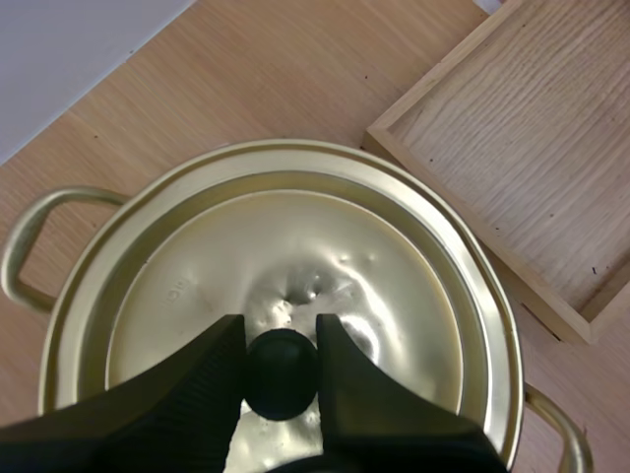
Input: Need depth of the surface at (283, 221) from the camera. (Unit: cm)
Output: 15.1 centimetres.
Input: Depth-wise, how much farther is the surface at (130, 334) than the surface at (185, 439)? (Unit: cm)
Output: 7.2 centimetres.
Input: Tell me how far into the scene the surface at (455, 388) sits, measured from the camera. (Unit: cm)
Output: 14.4 centimetres.
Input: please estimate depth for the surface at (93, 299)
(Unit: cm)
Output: 14.7 centimetres.
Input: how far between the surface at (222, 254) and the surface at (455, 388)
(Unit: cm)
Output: 10.2 centimetres.
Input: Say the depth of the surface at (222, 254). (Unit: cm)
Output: 15.1 centimetres.
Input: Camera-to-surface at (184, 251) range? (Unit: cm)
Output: 15.5 centimetres.
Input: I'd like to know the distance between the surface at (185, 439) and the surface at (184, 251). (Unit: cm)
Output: 8.8 centimetres.
